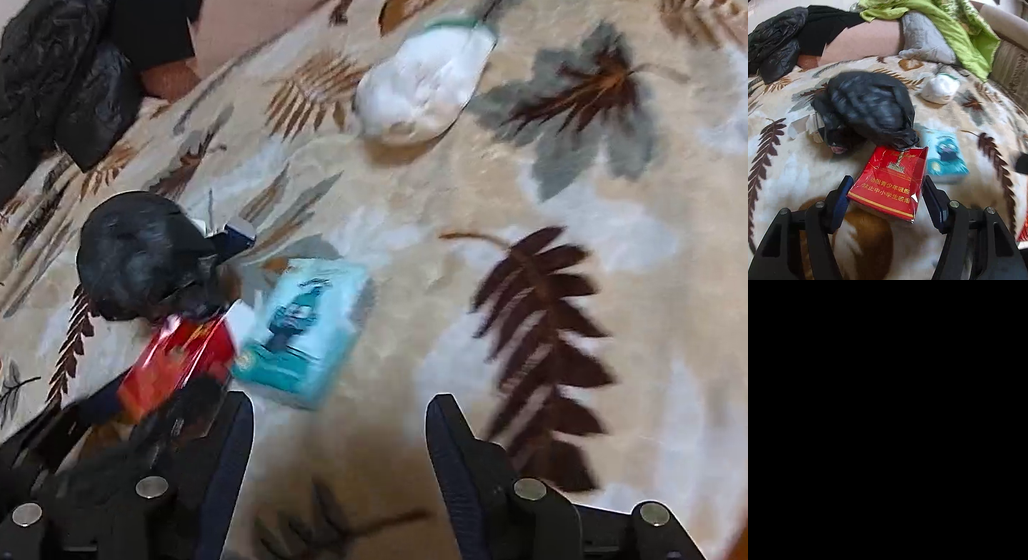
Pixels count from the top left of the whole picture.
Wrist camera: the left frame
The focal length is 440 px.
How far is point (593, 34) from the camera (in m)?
0.240
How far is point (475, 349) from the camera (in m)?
0.180
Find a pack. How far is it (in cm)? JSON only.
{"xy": [178, 359], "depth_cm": 23.1}
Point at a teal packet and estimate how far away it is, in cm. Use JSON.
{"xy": [307, 339], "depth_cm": 20.7}
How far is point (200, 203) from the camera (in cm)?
34.1
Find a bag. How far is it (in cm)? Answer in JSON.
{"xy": [138, 252], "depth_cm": 22.6}
